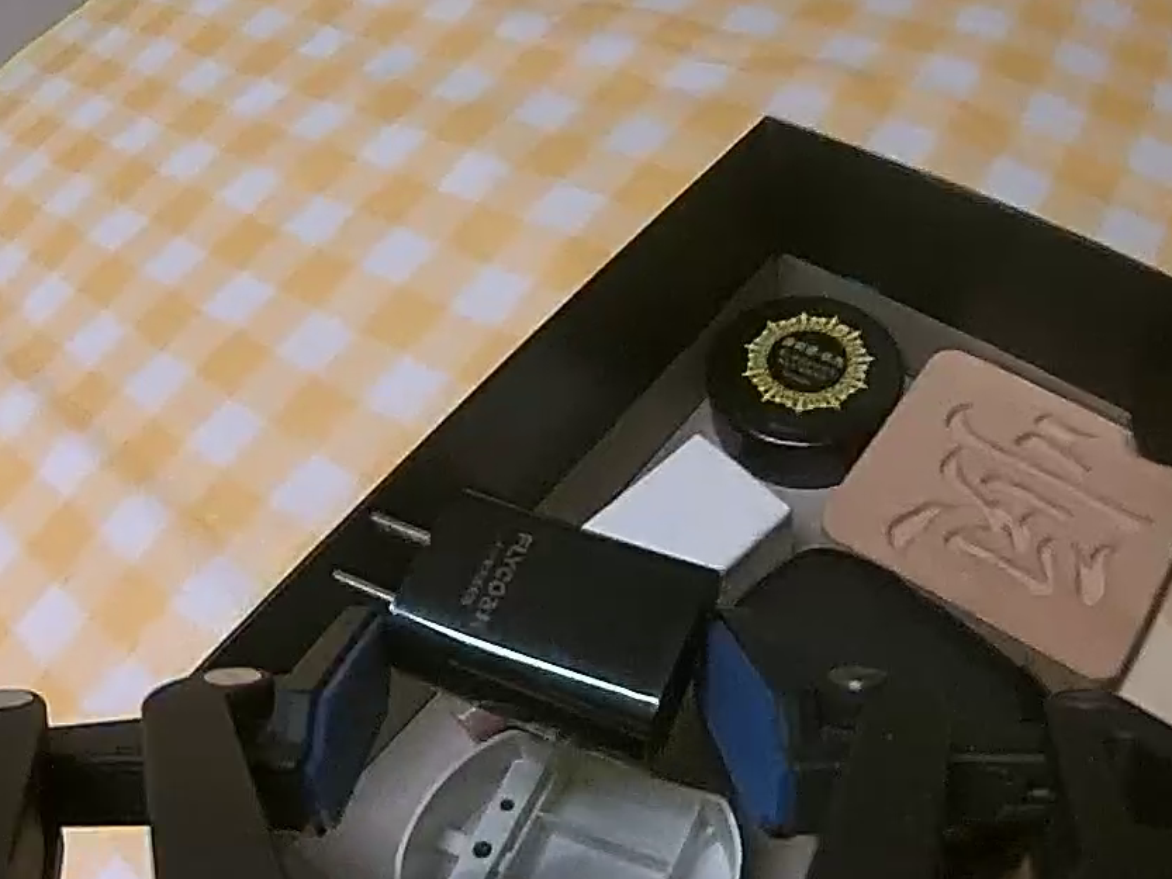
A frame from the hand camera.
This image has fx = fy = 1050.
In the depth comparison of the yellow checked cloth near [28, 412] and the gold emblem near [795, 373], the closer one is the gold emblem.
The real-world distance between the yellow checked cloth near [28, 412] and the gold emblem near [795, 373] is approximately twenty-five centimetres.
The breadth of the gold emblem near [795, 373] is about three centimetres.
